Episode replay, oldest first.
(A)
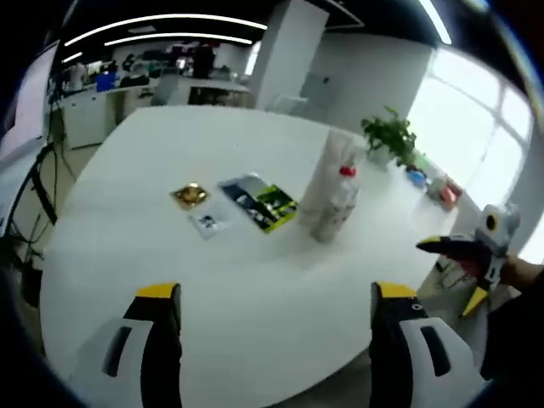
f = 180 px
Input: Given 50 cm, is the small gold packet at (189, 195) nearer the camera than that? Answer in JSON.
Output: {"result": true}
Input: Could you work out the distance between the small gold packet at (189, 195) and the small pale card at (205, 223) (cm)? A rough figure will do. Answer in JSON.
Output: {"result_cm": 8}
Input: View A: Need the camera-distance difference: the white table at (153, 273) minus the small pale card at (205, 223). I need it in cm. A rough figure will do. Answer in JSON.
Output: {"result_cm": -9}
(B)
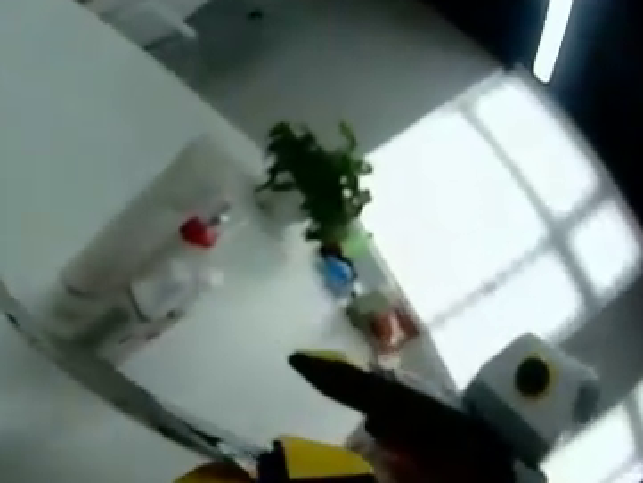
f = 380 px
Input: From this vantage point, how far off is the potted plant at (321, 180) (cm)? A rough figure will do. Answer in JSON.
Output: {"result_cm": 101}
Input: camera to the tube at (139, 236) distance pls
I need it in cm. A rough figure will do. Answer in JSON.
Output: {"result_cm": 23}
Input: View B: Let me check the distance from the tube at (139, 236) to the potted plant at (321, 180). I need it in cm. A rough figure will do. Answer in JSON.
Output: {"result_cm": 80}
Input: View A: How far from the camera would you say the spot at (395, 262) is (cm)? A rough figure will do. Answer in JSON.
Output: {"result_cm": 34}
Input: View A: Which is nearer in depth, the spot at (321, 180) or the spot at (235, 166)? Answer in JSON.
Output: {"result": "spot at (321, 180)"}
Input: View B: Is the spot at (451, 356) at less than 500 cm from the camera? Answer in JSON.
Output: {"result": true}
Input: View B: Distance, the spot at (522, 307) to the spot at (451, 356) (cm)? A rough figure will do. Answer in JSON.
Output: {"result_cm": 58}
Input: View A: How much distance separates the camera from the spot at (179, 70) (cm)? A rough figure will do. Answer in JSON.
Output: {"result_cm": 270}
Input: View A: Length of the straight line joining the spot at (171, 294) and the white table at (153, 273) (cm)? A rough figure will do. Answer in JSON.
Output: {"result_cm": 17}
